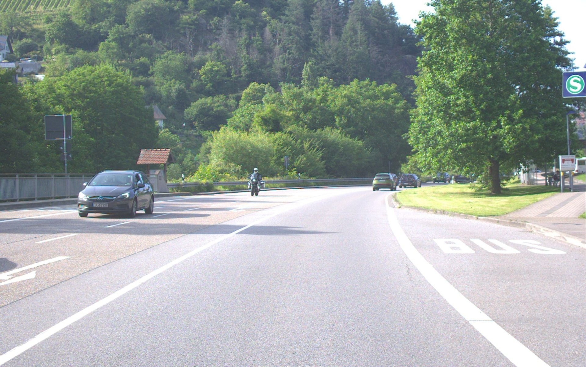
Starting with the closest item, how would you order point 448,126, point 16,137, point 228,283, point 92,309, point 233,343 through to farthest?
point 233,343 < point 92,309 < point 228,283 < point 16,137 < point 448,126

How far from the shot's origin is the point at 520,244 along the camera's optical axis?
22.7m

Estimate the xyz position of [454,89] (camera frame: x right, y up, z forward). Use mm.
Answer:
(10014, 5484, 64148)

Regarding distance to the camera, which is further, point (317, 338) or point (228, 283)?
point (228, 283)

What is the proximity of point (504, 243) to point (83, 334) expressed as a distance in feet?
47.0

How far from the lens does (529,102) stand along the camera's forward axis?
63.3m

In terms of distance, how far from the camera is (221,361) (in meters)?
8.52

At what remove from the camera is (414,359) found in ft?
28.3

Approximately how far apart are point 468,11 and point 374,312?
176 ft

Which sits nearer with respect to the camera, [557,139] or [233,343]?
[233,343]

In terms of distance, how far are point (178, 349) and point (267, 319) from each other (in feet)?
6.64

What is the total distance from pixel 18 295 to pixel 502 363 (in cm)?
654

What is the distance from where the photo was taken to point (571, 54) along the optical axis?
231 ft

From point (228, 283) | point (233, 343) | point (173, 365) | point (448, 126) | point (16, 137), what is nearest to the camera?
point (173, 365)

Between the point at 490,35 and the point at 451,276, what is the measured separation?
4872cm

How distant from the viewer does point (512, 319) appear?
1101 centimetres

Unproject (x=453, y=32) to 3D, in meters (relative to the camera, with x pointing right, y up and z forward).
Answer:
(9.92, 8.89, 63.63)

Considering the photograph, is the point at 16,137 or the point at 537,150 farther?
the point at 537,150

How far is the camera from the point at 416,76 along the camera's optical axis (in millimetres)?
75220

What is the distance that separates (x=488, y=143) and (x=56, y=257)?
4533 cm

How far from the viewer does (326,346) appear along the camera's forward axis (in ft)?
30.5

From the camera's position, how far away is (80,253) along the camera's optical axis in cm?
1903

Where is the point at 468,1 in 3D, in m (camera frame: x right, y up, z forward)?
(10.59, 10.51, 62.29)
